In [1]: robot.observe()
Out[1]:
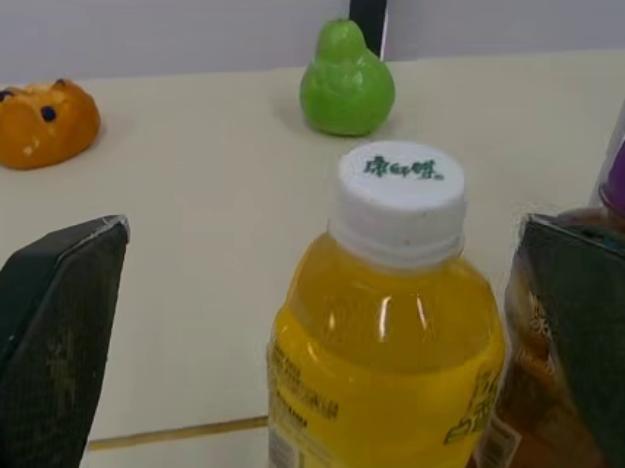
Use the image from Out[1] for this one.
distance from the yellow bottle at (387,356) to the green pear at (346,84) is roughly 33.1 cm
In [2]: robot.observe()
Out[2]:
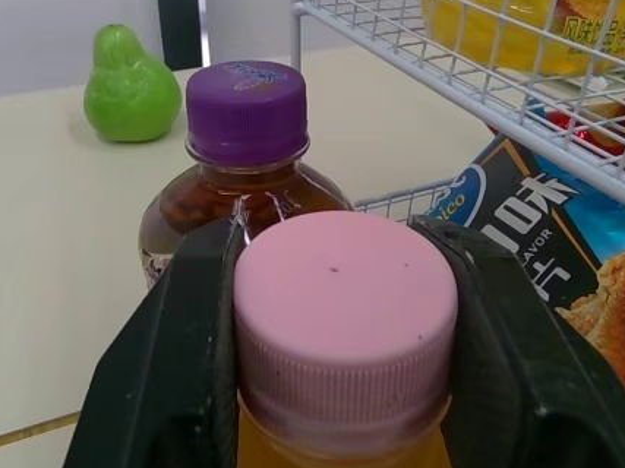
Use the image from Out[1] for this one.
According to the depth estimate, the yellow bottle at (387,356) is 12.3 cm from the camera.
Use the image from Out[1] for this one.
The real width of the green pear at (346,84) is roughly 7.0 cm.
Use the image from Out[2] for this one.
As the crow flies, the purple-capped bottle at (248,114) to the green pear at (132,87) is 31.4 cm.
